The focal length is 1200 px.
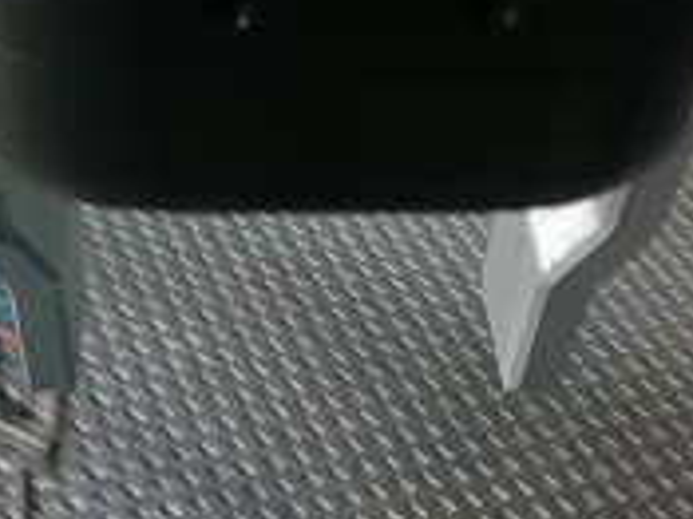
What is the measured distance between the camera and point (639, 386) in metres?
0.667

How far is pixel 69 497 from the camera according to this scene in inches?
21.34

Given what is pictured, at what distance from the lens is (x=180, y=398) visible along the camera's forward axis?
59.9 centimetres

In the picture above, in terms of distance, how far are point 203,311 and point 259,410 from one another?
7.3 centimetres

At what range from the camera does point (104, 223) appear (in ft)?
2.247

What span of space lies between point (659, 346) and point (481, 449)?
0.140m

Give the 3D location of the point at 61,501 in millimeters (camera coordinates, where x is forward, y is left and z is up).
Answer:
(540, 130, -111)

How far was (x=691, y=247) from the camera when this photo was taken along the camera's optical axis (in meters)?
0.765

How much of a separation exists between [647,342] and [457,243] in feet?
0.392

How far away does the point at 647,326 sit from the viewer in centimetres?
70.2

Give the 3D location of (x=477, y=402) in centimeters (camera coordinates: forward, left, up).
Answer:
(63.6, -6.7, -7.4)

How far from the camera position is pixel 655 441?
2.097 ft

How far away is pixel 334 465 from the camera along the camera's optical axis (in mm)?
585

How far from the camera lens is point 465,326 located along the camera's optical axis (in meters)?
0.675

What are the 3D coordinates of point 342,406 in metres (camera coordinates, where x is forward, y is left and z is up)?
(0.615, 0.002, -0.075)

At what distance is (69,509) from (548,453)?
24.1 cm
